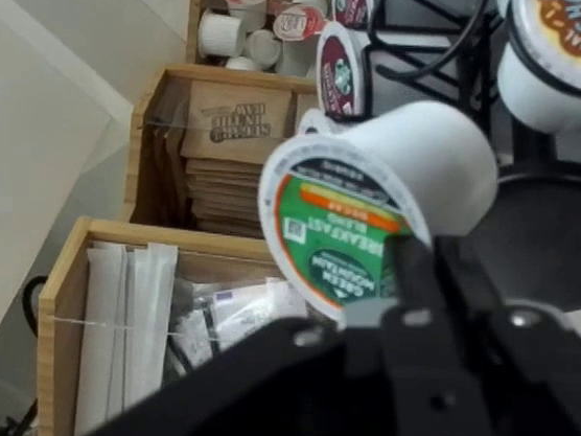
How far does the wooden organizer at 60,350 lie from the point of view of this shot (meters)?
0.353
Calculate the distance from the cup at 436,153 to the wooden organizer at 60,350. [meters]
0.236
Which is farther out, the cup at 436,153 or the point at 3,415?
point at 3,415
what is distance between the point at 52,63 and the point at 3,415
[meters]
0.473
How far is the point at 470,95 away from the point at 112,293 (meters)?
0.201
Quick one: depth of the point at 470,95 (meters)?
0.267
